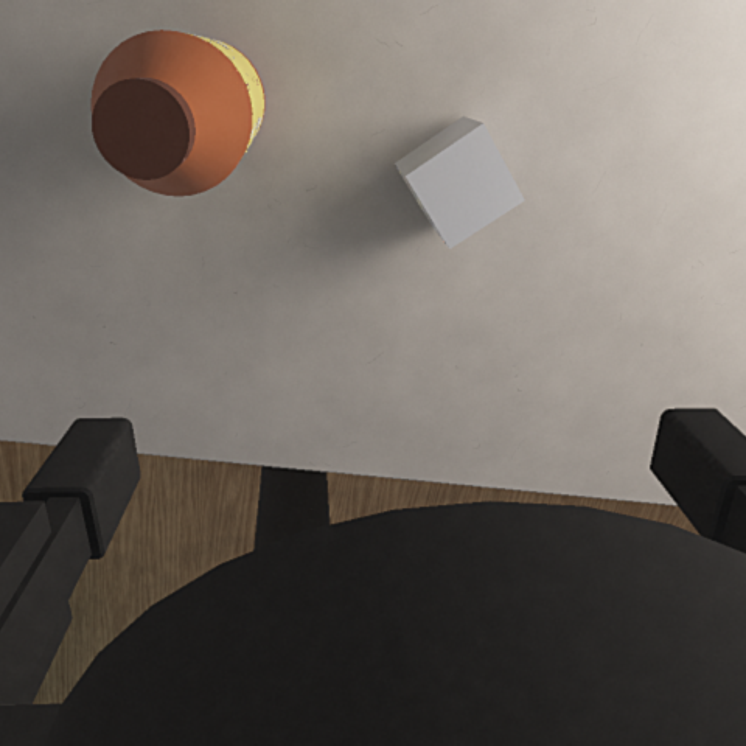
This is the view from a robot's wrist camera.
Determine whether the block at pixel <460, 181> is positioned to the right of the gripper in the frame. yep
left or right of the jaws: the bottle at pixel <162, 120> left
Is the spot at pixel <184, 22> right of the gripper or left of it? left
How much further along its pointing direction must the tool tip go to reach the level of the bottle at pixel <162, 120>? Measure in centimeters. about 11.5 cm
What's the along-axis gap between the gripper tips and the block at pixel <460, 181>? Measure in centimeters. about 25.3 cm
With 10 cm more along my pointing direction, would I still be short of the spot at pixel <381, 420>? yep
